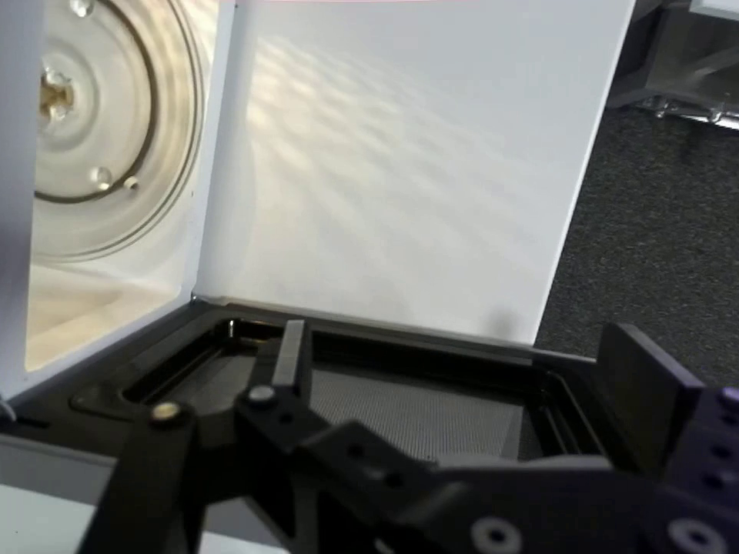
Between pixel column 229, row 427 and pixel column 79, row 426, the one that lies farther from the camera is pixel column 79, row 426.
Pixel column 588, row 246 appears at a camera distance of 136.9 centimeters.
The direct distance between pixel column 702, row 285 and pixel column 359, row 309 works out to 122.3 centimeters.
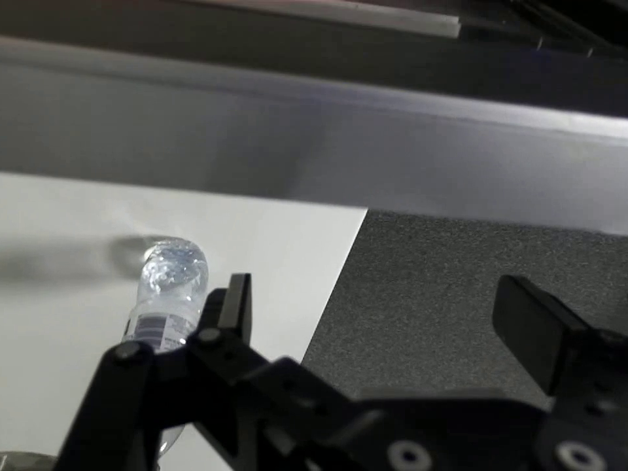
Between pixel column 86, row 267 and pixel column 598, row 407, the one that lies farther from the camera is pixel column 86, row 267.
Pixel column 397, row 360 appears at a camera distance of 239.2 centimeters.
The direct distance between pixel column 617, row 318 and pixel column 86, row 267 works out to 256.5 centimeters.
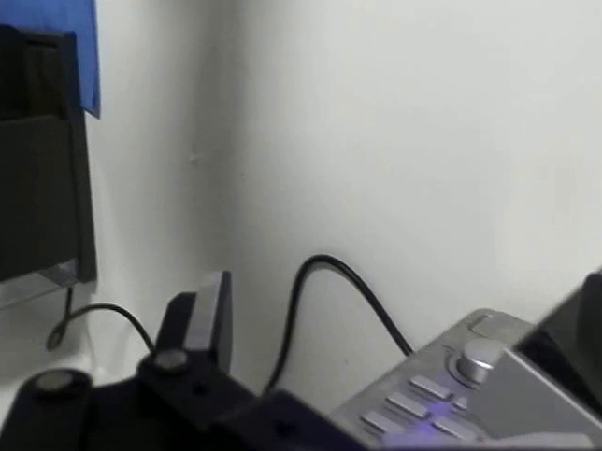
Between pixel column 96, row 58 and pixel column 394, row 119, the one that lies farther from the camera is pixel column 96, row 58.
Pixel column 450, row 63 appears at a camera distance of 43.6 centimeters.
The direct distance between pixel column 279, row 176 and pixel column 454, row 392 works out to 27.5 centimeters.
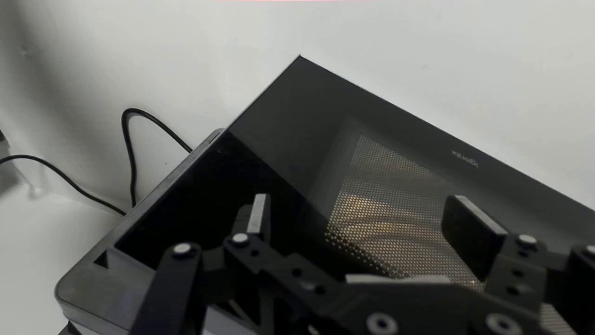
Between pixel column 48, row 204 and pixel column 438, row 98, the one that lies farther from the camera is pixel column 48, row 204.
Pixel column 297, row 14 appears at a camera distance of 30.3 centimeters.
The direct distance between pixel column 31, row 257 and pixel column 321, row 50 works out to 67.3 centimeters.
